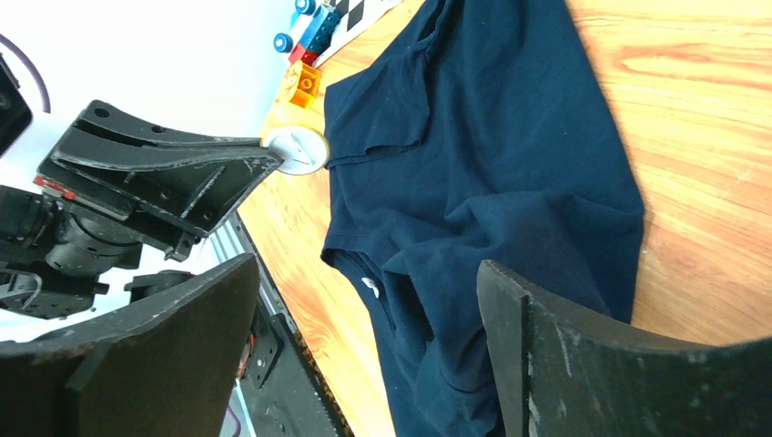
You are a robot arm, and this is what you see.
Q1. Which way to the garment at pixel [481, 173] from the tool tip, left or right?
A1. From the hand's current position, the garment at pixel [481, 173] is to the right.

Q2. How far to go forward till I'm level with the garment at pixel [481, 173], in centimetres?
A2. Measured along the approach axis, the fingertips are short of the garment at pixel [481, 173] by 13.2 cm.

